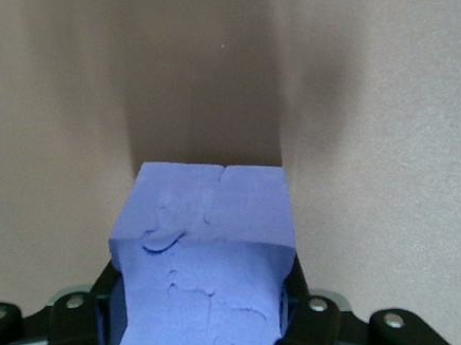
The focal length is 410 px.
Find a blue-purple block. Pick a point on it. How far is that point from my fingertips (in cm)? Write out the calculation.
Where the fingertips would meet: at (207, 280), depth: about 16.4 cm
Blue-purple block: at (203, 237), depth: about 12.9 cm
Forward = object depth - fingertip depth = 12.9 - 16.4 = -3.5 cm
Right of the fingertips: about 0.1 cm
Down from the fingertips: about -2.7 cm
Distance = sqrt(forward^2 + right^2 + down^2) = sqrt((-3.5)^2 + 0.1^2 + (-2.7)^2) = 4.4 cm
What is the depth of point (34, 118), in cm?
20.7
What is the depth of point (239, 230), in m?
0.132
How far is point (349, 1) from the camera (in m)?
0.155
